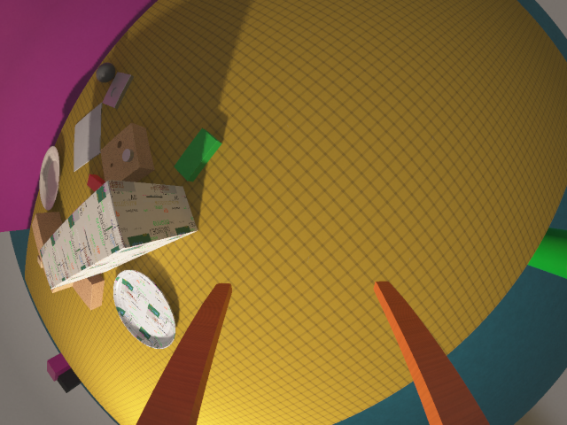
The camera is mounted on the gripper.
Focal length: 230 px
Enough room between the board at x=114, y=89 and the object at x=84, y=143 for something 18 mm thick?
Nope
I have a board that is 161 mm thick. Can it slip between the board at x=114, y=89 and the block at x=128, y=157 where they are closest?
Nope
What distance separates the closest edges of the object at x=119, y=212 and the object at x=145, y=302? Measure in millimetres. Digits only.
12
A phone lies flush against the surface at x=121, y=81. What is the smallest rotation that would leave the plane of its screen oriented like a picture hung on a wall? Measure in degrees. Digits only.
88
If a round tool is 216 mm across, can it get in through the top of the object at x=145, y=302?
Nope
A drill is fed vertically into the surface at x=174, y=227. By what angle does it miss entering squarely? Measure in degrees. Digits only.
90
